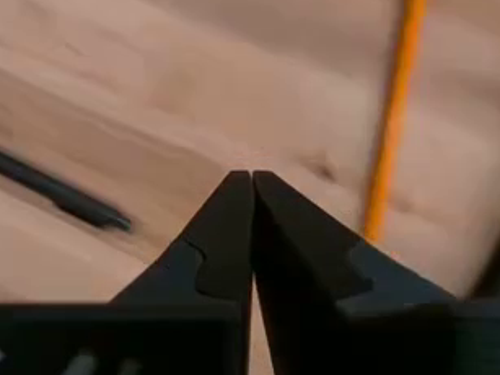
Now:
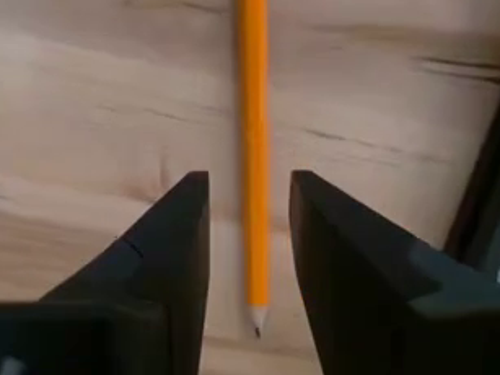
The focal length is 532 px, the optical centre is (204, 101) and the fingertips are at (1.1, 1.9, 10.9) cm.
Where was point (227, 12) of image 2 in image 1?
[384, 59]
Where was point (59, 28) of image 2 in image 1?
[275, 45]
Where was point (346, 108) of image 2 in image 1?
[450, 128]
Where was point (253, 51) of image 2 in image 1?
[399, 88]
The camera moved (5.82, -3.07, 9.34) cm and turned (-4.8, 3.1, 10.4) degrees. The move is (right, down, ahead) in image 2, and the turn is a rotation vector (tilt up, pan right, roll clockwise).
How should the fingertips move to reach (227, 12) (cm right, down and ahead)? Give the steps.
Same point in image 1: (384, 59)
Lens distortion: small
Without the rotation = (384, 59) rotated by (4.8, -3.1, -10.4) degrees = (340, -14)
Parallax in x = 340 - 227 = 113 px
Pixels from centre = 340 - 204 = 136 px
Depth = (focal length · move right - pixels from centre · move ahead) / parallax = (532 · 5.82 - 136 · 9.34) / 113 = (3096.24 - 1270.24) / 113 = 1826 / 113 = 16.2 cm
Right of the camera = (x - centre x) · depth / focal length = (227 - 204) · 16.2 / 532 = 0.7 cm
Down from the camera = (y - centre y) · depth / focal length = (12 - 101) · 16.2 / 532 = -2.7 cm
Offset = (right, down, depth) - fingertips = (0.7, -2.7, 16.2) - (1.1, 1.9, 10.9) = (-0.4, -4.6, 5.3) cm
Is that point where the fingertips would close? no
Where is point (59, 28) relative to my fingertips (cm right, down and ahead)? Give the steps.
Same point in image 1: (275, 45)
Lens distortion: small
Without the rotation = (275, 45) rotated by (4.8, -3.1, -10.4) degrees = (231, -9)
Parallax in x = 231 - 59 = 172 px
Pixels from centre = 231 - 204 = 27 px
Depth = (focal length · move right - pixels from centre · move ahead) / parallax = (532 · 5.82 - 27 · 9.34) / 172 = (3096.24 - 252.18) / 172 = 2844.06 / 172 = 16.5 cm
Right of the camera = (x - centre x) · depth / focal length = (59 - 204) · 16.5 / 532 = -4.5 cm
Down from the camera = (y - centre y) · depth / focal length = (28 - 101) · 16.5 / 532 = -2.3 cm
Offset = (right, down, depth) - fingertips = (-4.5, -2.3, 16.5) - (1.1, 1.9, 10.9) = (-5.6, -4.2, 5.6) cm
Is that point where the fingertips would close? no
